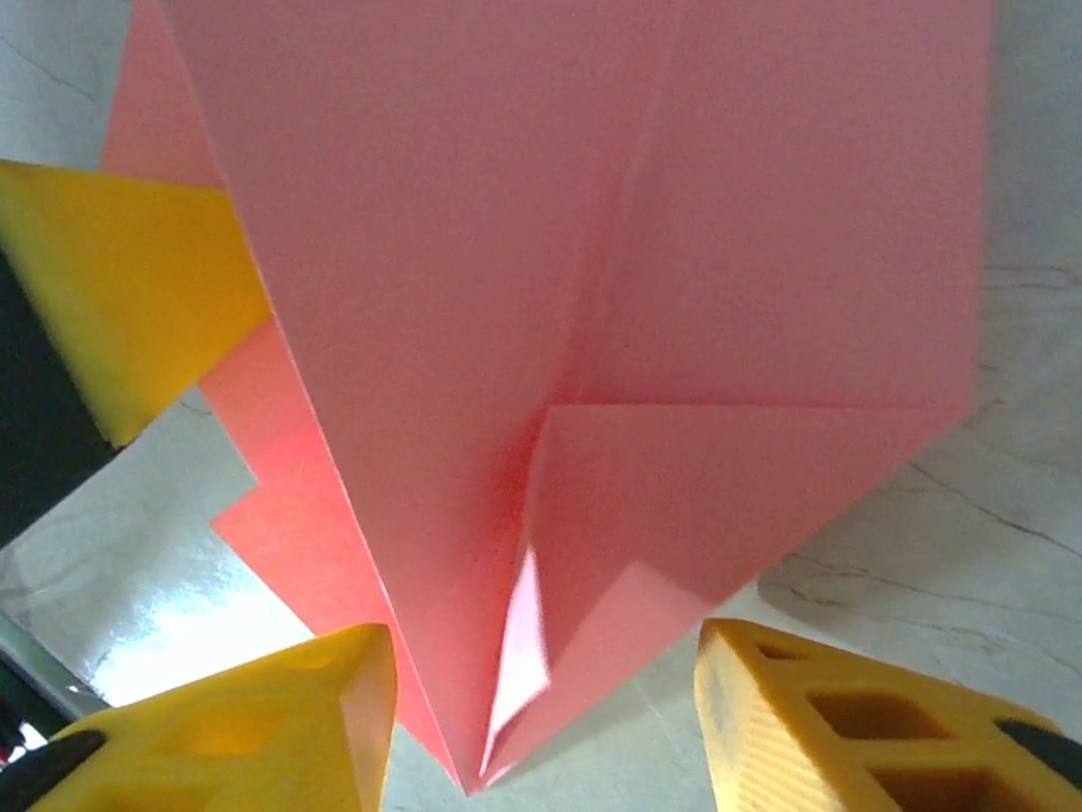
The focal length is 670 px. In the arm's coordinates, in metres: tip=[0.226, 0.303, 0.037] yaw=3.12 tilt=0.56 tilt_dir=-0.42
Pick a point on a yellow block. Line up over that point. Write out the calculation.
Yellow block: at (137, 274)
Spot straight below the gripper: (580, 619)
Error right in the picture ≈ -0.044 m
Error up in the picture ≈ 0.053 m
Picture right, in the arm's axes = (cos(yaw), sin(yaw)) = (cos(3.12), sin(3.12)) = (-1.000, 0.022)
Picture up, in the arm's axes = (-sin(yaw), cos(yaw)) = (-0.022, -1.000)
Move = error right · picture right + error up · picture up = -0.044 · (-1.000, 0.022) + 0.053 · (-0.022, -1.000) = (0.043, -0.054) m
New position = tip + move = (0.226, 0.303) + (0.043, -0.054) = (0.269, 0.249) m
Distance to move = √(0.043² + (-0.054)²) = 0.069 m
Lined up before the move (within 0.02 m)? 0.069 ≥ 0.02, so no
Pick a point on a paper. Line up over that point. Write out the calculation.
Paper: at (617, 269)
Spot straight below the gripper: (580, 619)
Error right in the picture ≈ 0.005 m
Error up in the picture ≈ 0.052 m
Picture right, in the arm's axes = (cos(yaw), sin(yaw)) = (cos(3.12), sin(3.12)) = (-1.000, 0.022)
Picture up, in the arm's axes = (-sin(yaw), cos(yaw)) = (-0.022, -1.000)
Move = error right · picture right + error up · picture up = 0.005 · (-1.000, 0.022) + 0.052 · (-0.022, -1.000) = (-0.006, -0.052) m
New position = tip + move = (0.226, 0.303) + (-0.006, -0.052) = (0.220, 0.251) m
Distance to move = √((-0.006)² + (-0.052)²) = 0.052 m
Lined up before the move (within 0.02 m)? 0.052 ≥ 0.02, so no
